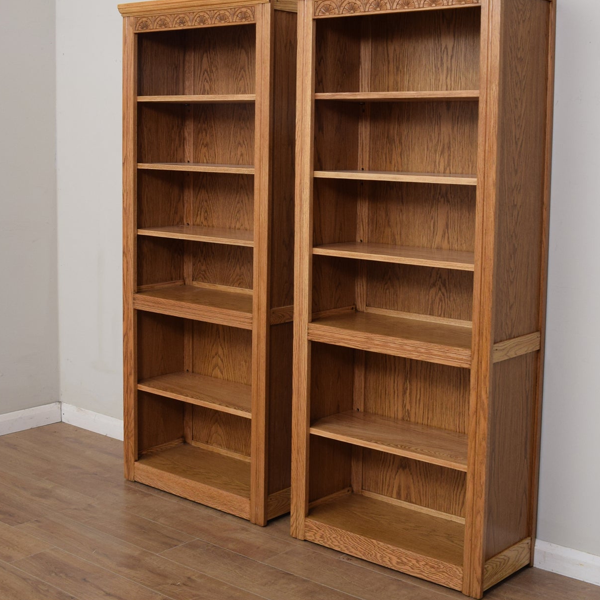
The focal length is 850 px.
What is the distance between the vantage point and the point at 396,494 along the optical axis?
374 centimetres

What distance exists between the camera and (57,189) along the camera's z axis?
16.6ft

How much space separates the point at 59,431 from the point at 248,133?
215 centimetres

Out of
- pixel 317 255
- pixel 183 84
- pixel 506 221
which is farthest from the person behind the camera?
pixel 183 84

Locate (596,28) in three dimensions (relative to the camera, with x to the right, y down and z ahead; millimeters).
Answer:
(1054, -963, 2980)

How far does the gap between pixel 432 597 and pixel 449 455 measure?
508mm

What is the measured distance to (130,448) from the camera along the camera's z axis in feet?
13.6

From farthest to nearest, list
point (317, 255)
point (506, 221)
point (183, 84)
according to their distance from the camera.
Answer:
1. point (183, 84)
2. point (317, 255)
3. point (506, 221)

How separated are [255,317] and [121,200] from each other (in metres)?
1.48

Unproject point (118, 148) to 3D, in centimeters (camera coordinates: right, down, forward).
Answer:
(-99, -83, 467)

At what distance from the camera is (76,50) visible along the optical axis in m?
4.83

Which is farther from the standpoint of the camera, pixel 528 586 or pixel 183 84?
pixel 183 84

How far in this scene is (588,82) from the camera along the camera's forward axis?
3.02 meters

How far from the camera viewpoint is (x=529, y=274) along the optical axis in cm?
312

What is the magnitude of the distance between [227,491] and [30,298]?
192cm

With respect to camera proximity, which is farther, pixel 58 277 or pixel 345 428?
pixel 58 277

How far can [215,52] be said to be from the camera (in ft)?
13.3

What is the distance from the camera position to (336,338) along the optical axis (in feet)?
11.1

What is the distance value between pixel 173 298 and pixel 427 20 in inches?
66.6

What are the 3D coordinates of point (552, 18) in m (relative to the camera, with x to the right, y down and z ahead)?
(0.92, -1.02, 3.04)

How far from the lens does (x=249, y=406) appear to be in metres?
3.84

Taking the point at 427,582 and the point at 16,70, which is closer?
the point at 427,582

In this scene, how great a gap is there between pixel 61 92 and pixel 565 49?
303 cm
